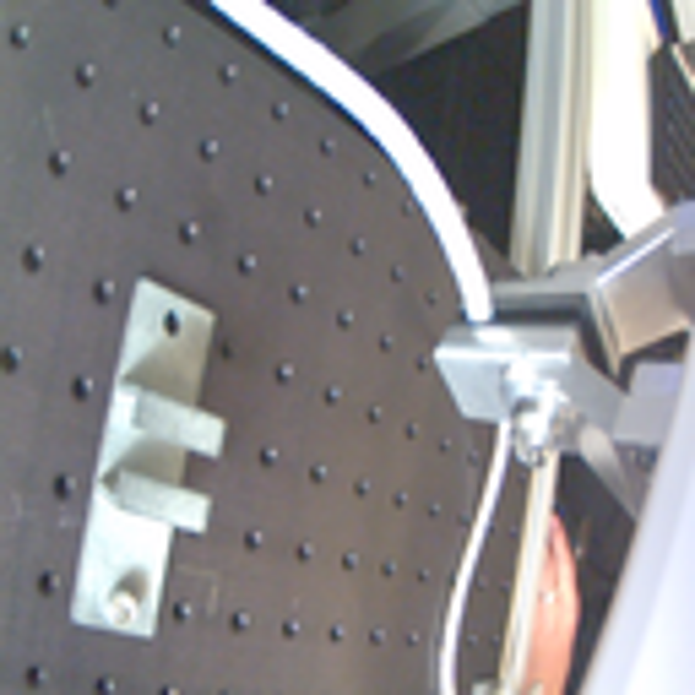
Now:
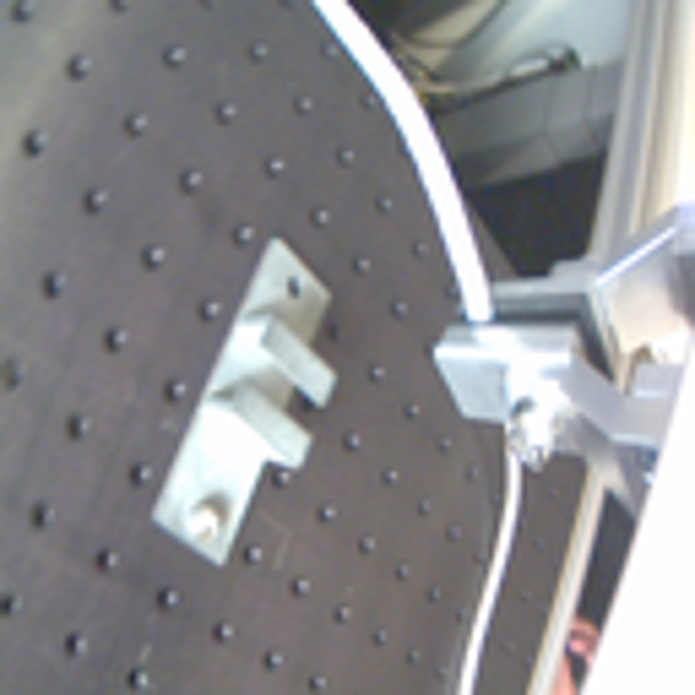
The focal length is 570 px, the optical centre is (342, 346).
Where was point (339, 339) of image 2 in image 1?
[235, 355]
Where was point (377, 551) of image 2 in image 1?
[318, 552]
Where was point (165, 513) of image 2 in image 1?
[83, 609]
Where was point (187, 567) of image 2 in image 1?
[117, 650]
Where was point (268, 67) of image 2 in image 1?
[102, 86]
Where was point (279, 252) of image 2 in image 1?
[148, 292]
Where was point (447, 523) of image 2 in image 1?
[393, 493]
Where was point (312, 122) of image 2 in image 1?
[164, 127]
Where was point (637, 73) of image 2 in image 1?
out of view
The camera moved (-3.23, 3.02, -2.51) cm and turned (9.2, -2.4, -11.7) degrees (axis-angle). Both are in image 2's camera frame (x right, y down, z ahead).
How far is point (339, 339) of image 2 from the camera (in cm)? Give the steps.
Match in image 1: (235, 355)
Lens distortion: small
With the camera's turn undone = (235, 355) rotated by (-9.2, 2.4, 11.7) degrees = (249, 427)
Shift in x = 249 - 339 = -90 px
Pixels from centre = 249 - 342 = -93 px
Depth = (focal length * move right - pixels from centre * move ahead) / shift = (570 * (-3.23) - (-93) * (-2.51)) / (-90) = (-1841.1 - 233.43) / (-90) = -2074.53 / (-90) = 23.1 cm
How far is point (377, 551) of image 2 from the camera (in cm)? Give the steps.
Match in image 1: (318, 552)
Lens distortion: too large to triangulate
Depth by eye ~ 24.3 cm
